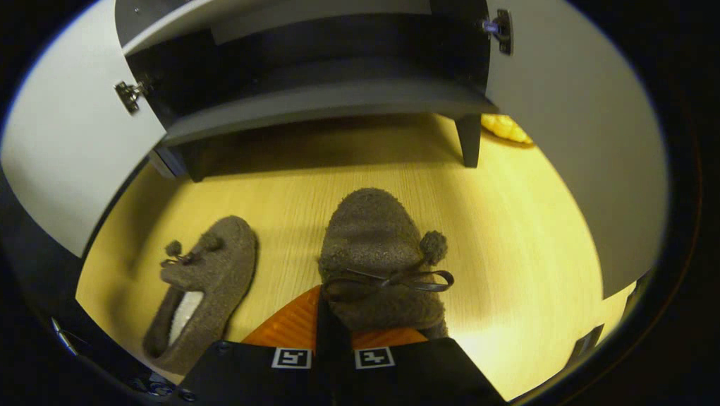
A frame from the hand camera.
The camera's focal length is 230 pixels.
- Which is closer: point <515, 152>, point <470, 53>?
- Point <470, 53>.
- How far away does point <188, 164> sit from the point where this was shot in mm?
- Approx. 316 millimeters.
- Can you see whether point <177, 324> or point <235, 204> is farther from the camera?
- Point <235, 204>.
- closer to camera: point <382, 332> or point <265, 190>?
- Point <382, 332>.
- Could you tell me how far apart point <265, 190> and point <177, 324> really are in mm?
- Approx. 248 millimeters.
